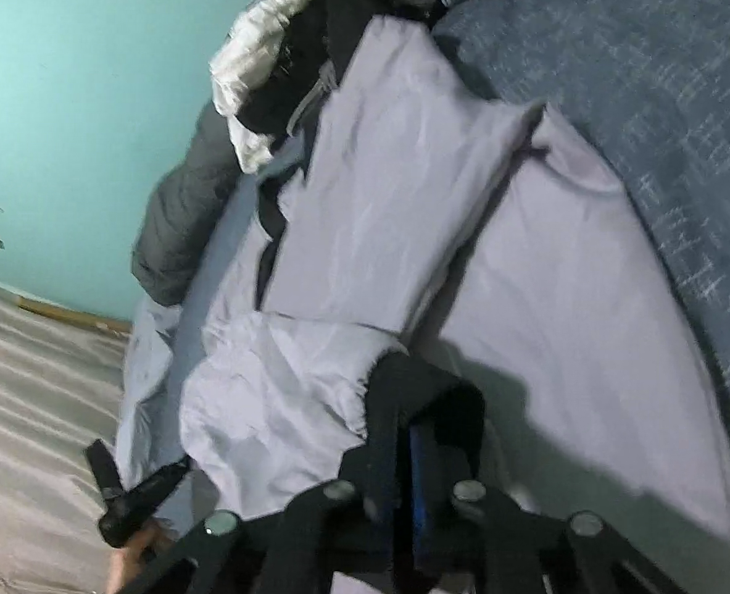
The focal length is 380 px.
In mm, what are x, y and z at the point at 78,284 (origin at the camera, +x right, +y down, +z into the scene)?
(-1523, -90, 1590)

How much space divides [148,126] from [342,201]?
1234 millimetres

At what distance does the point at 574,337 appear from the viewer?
109 mm

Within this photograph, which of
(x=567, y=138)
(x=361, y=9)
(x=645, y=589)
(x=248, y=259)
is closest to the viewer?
(x=645, y=589)

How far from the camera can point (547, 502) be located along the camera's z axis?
0.097 m

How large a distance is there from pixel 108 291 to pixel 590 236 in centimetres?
211.1

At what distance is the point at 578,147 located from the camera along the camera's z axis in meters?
0.129

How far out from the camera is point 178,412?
2.724 feet

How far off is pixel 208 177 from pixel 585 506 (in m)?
1.038

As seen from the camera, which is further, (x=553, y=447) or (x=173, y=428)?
(x=173, y=428)

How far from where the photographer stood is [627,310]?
0.309ft

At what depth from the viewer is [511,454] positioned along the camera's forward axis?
116 millimetres

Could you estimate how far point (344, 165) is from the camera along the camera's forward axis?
0.264 meters

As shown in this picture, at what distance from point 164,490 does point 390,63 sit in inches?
18.79

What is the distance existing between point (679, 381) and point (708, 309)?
3.2 cm

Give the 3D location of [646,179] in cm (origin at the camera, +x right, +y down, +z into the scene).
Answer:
(10.4, -4.7, 10.9)

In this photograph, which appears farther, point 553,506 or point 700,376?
point 553,506

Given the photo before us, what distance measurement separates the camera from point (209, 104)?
91.7cm

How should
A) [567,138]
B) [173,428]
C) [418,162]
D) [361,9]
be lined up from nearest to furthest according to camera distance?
[567,138] → [418,162] → [361,9] → [173,428]

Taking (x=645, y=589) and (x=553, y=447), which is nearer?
(x=645, y=589)

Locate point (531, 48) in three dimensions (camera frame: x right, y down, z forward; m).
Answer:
(0.096, -0.154, 0.179)

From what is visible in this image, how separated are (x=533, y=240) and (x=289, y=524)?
12.6cm

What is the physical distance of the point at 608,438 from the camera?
8.8 cm
